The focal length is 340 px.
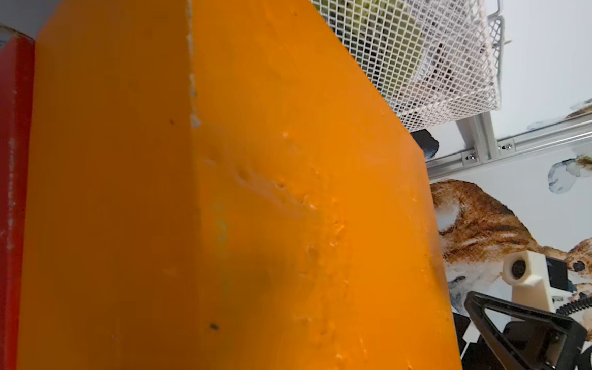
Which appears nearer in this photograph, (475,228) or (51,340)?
(51,340)

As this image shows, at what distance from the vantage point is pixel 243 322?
87mm

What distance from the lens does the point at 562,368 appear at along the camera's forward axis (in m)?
0.248

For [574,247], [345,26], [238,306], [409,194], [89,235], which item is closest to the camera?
[238,306]

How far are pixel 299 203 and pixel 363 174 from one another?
0.072 metres

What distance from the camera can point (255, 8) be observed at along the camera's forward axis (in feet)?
0.436

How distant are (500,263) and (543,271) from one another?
39.7 centimetres

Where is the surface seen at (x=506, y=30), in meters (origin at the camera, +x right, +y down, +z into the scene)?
(0.245, -0.166, 0.439)

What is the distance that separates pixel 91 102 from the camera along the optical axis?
0.126 m

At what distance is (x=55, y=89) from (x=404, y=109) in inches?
10.19

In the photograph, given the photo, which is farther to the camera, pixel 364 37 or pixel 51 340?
pixel 364 37

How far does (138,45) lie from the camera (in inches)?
4.43

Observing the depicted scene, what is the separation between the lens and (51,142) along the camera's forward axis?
0.139 m

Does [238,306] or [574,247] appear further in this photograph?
[574,247]

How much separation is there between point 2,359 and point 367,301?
160 mm

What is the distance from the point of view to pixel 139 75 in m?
0.109

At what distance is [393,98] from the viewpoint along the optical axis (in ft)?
0.975

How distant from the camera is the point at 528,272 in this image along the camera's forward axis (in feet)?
1.071

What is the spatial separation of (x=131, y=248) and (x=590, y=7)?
533mm

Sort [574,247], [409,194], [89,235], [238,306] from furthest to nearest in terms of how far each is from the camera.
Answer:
[574,247] > [409,194] > [89,235] > [238,306]

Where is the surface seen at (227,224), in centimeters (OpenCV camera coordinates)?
(-1.8, 1.0, 8.9)

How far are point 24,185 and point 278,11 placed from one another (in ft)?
0.437

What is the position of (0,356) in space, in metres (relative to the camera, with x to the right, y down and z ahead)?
(-0.124, 0.067, 0.128)
